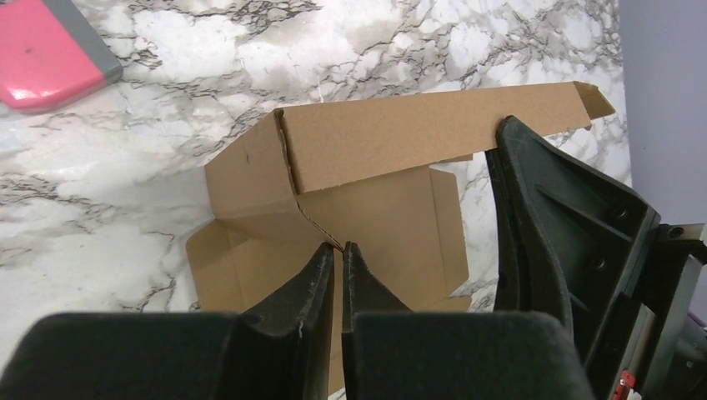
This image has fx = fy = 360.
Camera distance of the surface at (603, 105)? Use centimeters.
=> 24.3
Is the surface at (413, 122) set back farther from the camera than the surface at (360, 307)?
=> yes
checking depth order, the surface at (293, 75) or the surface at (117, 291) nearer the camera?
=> surface at (117, 291)
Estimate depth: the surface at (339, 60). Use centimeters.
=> 27.9
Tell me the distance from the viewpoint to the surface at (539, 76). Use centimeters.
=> 44.2
